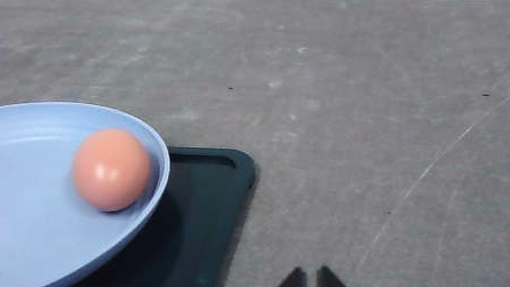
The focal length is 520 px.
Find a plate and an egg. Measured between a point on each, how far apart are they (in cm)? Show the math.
Plate: at (18, 237), depth ~ 29.4 cm
Egg: at (110, 170), depth ~ 29.2 cm
Offset across the image ~ 6.4 cm
Depth offset = 29.4 - 29.2 = 0.2 cm
Total distance = sqrt(offset across the image**2 + depth offset**2) = sqrt(6.4**2 + 0.2**2) = 6.4 cm
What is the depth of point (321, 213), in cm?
32.2
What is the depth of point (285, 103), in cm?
44.2
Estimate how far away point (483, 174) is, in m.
0.35
